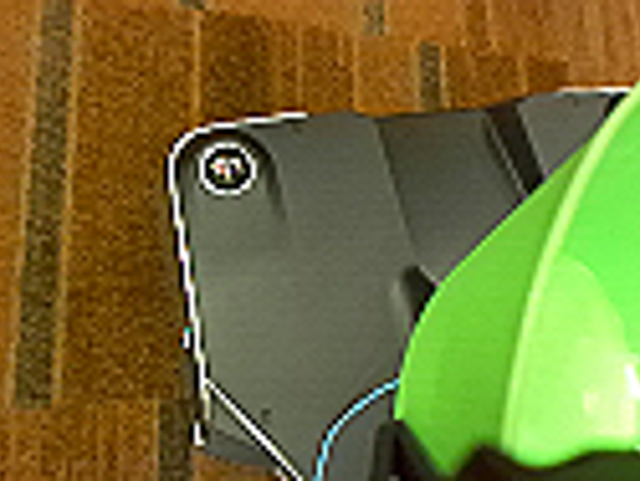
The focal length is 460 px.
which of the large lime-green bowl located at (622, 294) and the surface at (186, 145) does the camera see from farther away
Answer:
surface at (186, 145)
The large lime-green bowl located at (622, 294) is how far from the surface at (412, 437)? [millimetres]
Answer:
111
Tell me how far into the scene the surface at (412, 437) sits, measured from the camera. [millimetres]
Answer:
120
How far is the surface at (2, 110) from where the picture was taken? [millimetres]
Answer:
680
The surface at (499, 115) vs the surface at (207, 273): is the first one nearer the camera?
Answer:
no
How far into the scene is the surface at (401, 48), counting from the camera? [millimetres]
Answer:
871
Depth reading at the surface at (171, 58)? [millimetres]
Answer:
750
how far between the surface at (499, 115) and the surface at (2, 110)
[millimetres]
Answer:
694
